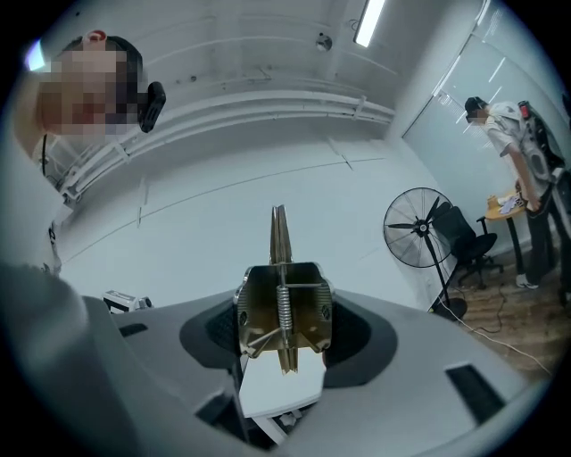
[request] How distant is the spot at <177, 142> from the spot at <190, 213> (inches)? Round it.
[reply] 54 inches
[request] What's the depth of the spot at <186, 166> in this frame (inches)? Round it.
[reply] 52 inches
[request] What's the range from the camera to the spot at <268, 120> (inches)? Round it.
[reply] 71 inches
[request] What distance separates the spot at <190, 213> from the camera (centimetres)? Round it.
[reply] 110 centimetres
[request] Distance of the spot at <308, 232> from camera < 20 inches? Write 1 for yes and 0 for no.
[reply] 0
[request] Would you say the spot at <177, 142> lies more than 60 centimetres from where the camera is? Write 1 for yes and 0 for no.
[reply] 1
